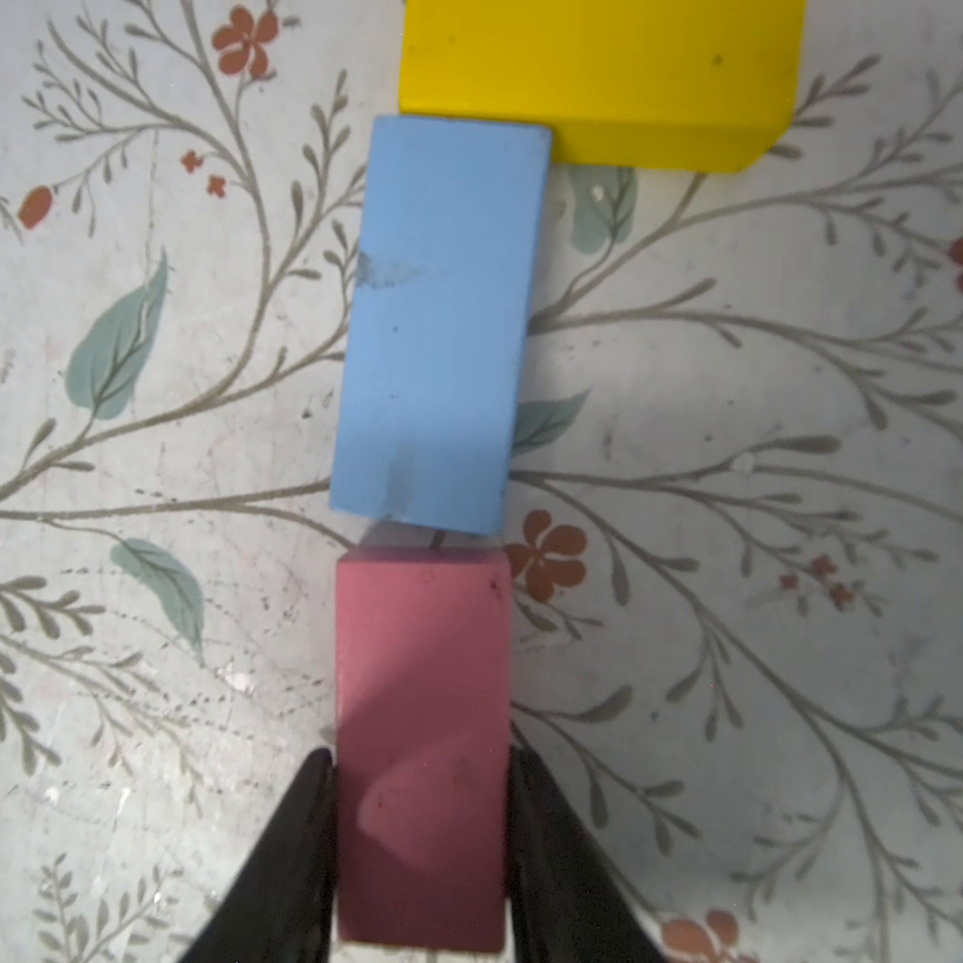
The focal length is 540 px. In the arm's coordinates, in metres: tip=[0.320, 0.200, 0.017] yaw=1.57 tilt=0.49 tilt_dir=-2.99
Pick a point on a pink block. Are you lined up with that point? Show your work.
Pink block: at (420, 743)
Spot straight below the gripper: (431, 780)
Offset right in the image ≈ -0.001 m
Offset up in the image ≈ 0.009 m
Image right, in the arm's axes = (cos(yaw), sin(yaw)) = (cos(1.57), sin(1.57)) = (0.001, 1.000)
Image up, in the arm's axes = (-sin(yaw), cos(yaw)) = (-1.000, 0.001)
Move = offset right · image right + offset up · image up = -0.001 · (0.001, 1.000) + 0.009 · (-1.000, 0.001) = (-0.009, -0.001) m
New position = tip + move = (0.320, 0.200) + (-0.009, -0.001) = (0.311, 0.199) m
Length of the move = √((-0.009)² + (-0.001)²) = 0.009 m
Lined up (within 0.02 m)? 0.009 < 0.02, so yes
